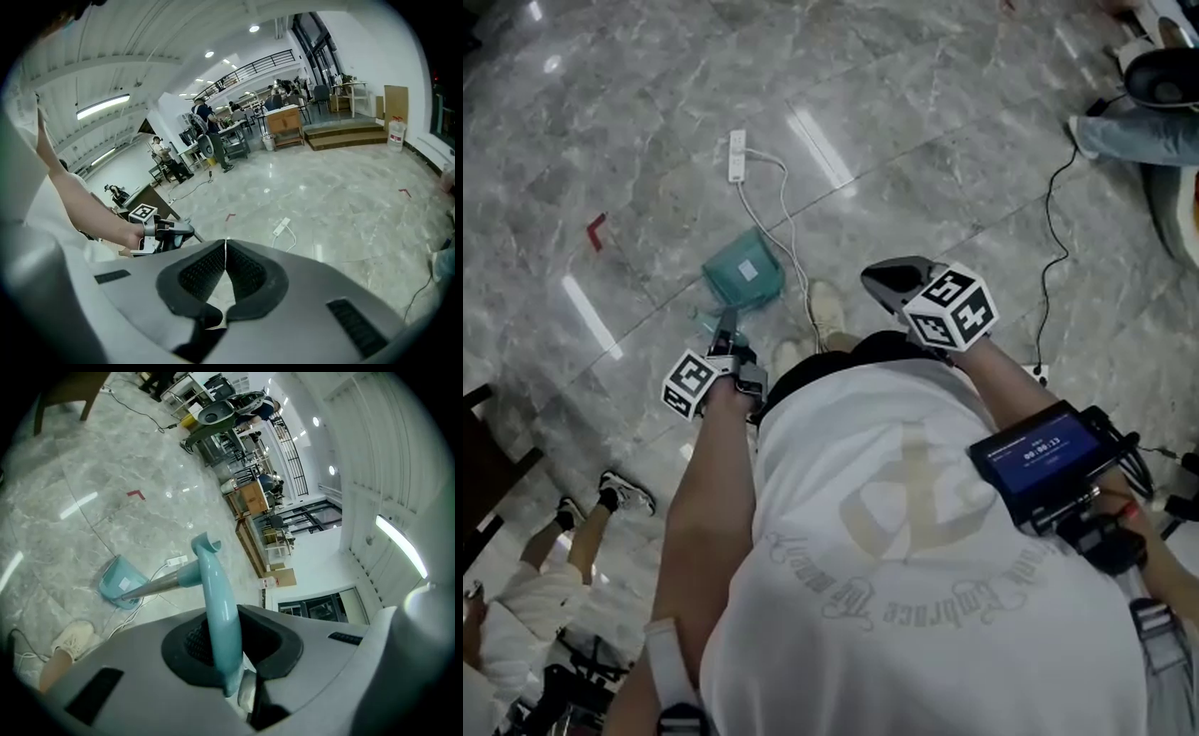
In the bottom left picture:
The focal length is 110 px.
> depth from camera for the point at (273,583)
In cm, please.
about 247.7 cm
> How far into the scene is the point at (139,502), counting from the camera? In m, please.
about 0.595 m
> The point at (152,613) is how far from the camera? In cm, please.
about 53.6 cm
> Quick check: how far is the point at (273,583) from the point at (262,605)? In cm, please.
about 70.1 cm
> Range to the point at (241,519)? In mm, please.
about 2351 mm
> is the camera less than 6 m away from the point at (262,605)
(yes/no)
yes
